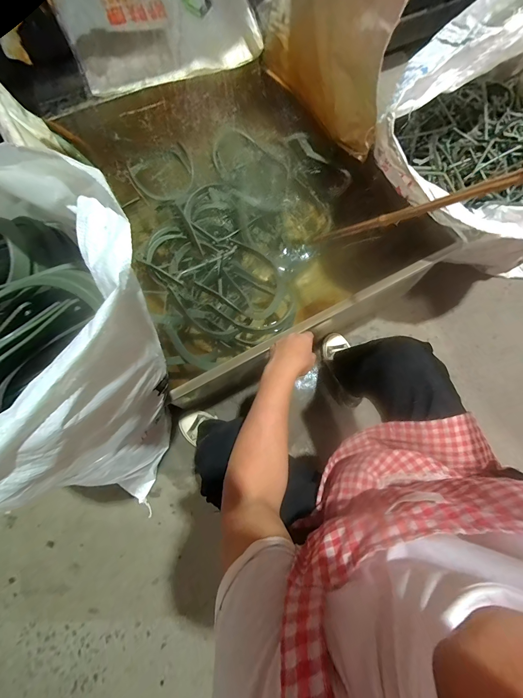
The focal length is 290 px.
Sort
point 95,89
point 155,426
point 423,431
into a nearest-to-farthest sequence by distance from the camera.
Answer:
point 423,431, point 155,426, point 95,89

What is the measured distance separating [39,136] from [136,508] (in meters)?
1.035

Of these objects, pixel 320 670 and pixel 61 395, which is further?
pixel 61 395

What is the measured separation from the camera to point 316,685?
0.155 metres

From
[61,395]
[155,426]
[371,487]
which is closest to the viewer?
[61,395]

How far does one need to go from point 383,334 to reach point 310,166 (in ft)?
1.789

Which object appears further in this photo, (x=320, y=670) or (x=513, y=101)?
(x=513, y=101)

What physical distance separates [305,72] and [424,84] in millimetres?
488

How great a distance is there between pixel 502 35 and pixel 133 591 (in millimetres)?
1355

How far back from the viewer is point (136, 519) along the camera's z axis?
0.854 m

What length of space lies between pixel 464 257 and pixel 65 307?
101.5 centimetres

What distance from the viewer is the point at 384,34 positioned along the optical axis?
1.928ft

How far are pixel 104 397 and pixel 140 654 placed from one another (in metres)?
0.808

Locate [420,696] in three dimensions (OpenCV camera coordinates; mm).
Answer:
(76, 166, 140)

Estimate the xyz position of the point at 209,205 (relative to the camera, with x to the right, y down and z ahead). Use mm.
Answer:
(-144, -396, 802)

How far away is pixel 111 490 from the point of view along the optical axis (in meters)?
0.763

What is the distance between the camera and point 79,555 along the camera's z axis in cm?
71.4

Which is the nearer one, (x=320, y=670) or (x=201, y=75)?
(x=320, y=670)

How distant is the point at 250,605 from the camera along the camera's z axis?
22.5 cm

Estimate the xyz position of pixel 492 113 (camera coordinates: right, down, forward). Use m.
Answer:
(0.556, -0.565, 0.700)

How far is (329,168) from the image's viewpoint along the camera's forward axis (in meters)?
0.837

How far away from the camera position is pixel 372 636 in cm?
17.6

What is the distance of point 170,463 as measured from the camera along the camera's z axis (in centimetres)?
79.1
